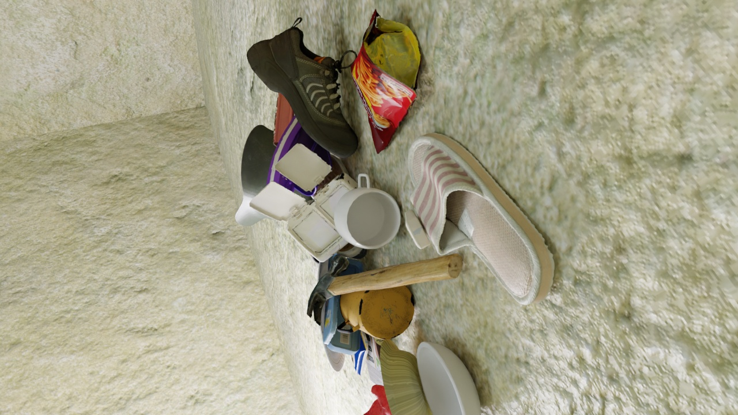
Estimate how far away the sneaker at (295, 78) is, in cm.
87.2
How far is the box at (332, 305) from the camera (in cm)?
97.6
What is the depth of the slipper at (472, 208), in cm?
58.5
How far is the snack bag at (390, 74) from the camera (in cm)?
72.1
